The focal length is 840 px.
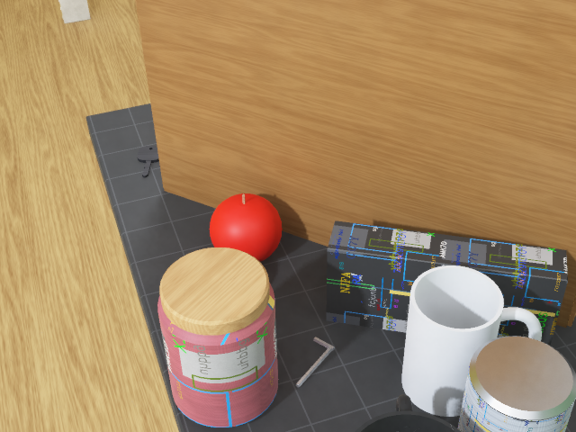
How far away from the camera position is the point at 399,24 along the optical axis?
0.66 meters

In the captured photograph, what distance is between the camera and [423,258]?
0.70 metres

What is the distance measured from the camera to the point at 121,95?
9.297 ft

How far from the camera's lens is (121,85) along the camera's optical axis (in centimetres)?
288.6

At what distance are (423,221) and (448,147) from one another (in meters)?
0.09

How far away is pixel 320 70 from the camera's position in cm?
72.4

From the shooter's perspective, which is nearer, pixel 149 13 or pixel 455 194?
pixel 455 194

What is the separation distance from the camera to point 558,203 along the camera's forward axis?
68.7 centimetres

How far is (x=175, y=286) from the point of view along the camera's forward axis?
2.080ft

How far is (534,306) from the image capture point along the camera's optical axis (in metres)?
0.71

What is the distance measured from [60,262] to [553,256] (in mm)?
1725

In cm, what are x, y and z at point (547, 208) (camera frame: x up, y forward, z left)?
(0.6, 69.4, -21.4)

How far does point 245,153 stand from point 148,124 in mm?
237

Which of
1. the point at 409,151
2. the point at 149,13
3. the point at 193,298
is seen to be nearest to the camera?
the point at 193,298

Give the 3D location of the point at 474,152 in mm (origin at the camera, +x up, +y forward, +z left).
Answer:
(52, 697, -154)

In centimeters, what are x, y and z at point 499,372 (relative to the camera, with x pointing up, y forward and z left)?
(-10.8, 58.6, -14.7)

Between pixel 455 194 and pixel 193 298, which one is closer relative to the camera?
pixel 193 298

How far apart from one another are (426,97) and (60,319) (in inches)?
61.77

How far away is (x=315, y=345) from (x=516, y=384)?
0.22 metres

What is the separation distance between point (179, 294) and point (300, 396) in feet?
0.51

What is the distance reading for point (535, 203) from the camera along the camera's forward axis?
0.70 meters

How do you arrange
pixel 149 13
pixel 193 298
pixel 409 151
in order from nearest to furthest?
pixel 193 298
pixel 409 151
pixel 149 13
